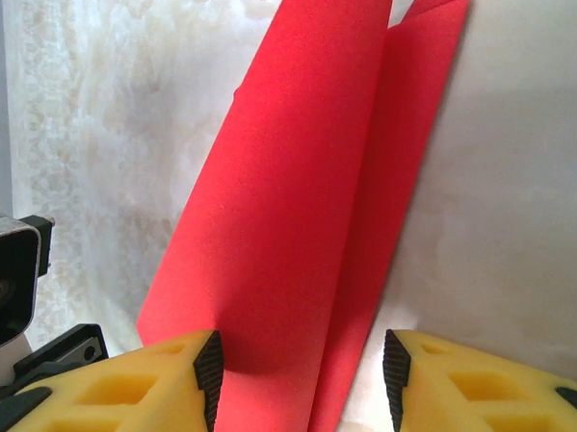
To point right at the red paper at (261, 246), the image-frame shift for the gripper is up.
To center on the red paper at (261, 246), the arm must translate left.
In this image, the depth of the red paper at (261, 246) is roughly 92 millimetres.
